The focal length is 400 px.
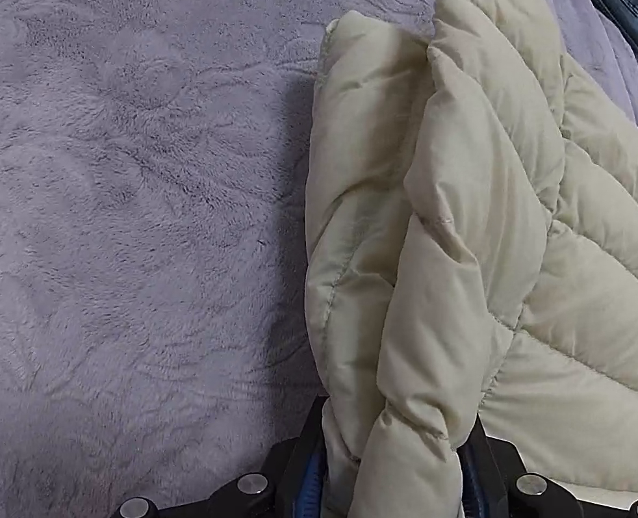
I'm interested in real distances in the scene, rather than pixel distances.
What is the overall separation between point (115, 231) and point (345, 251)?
76 mm

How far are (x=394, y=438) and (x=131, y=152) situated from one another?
0.402ft

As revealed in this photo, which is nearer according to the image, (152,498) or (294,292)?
(152,498)

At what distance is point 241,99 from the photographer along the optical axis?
146 mm

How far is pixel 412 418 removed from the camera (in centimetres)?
8.2

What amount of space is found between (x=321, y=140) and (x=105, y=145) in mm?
77

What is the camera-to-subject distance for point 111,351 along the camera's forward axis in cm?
11.3

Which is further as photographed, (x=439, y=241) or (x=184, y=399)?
(x=184, y=399)

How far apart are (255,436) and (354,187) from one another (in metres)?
0.086

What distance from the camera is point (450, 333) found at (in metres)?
0.085

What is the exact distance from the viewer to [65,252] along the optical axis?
4.45 inches

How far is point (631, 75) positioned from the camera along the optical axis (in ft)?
1.001

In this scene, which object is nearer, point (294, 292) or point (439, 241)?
point (439, 241)

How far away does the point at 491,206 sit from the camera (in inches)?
4.01

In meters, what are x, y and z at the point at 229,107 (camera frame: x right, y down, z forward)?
(-0.036, -0.058, 0.144)

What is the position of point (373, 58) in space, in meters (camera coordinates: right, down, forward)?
(0.016, -0.068, 0.122)

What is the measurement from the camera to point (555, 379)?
0.428ft

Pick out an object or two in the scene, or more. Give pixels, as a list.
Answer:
- cream quilted jacket [522,251]
